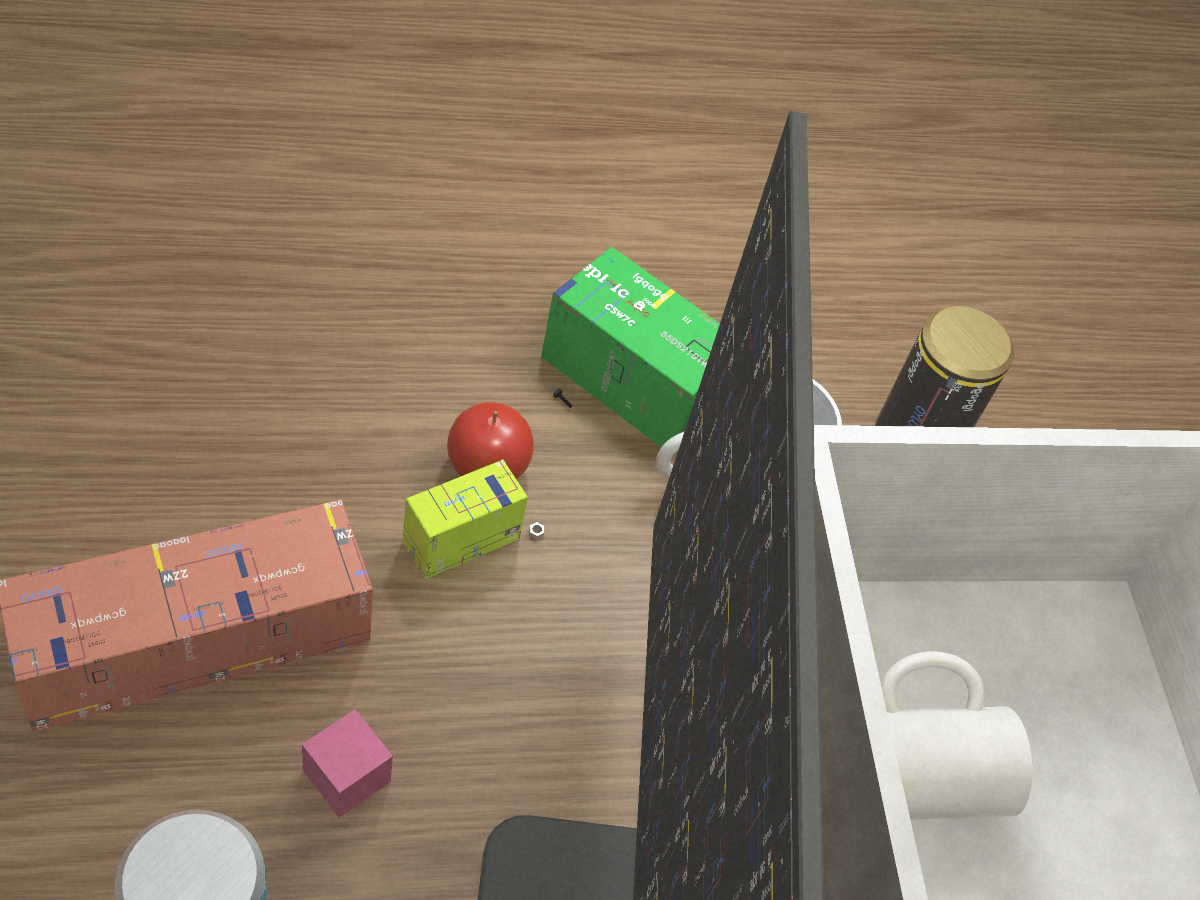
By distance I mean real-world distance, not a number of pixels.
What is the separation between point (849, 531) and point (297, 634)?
0.366m

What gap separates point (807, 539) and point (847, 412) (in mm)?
617

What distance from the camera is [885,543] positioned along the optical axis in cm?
101.1

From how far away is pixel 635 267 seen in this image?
43.22 inches

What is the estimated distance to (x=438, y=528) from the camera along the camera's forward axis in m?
0.965

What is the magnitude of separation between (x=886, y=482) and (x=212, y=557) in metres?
0.423

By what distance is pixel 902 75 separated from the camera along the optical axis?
139.4 cm

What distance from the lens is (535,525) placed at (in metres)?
1.037

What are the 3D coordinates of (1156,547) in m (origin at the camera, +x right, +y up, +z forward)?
(0.391, -0.068, 1.048)

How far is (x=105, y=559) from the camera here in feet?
2.959

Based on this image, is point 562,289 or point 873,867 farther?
point 562,289

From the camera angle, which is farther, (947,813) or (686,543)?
(947,813)

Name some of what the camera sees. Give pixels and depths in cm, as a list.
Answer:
- mug (958, 749): 90.9 cm
- box (463, 518): 97.3 cm

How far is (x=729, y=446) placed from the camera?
0.709 meters

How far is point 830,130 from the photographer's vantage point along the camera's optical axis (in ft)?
4.373

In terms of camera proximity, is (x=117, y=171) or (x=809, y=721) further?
(x=117, y=171)

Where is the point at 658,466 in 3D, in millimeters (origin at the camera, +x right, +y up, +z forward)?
(41, -12, 1041)

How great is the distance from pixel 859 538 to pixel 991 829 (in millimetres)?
204
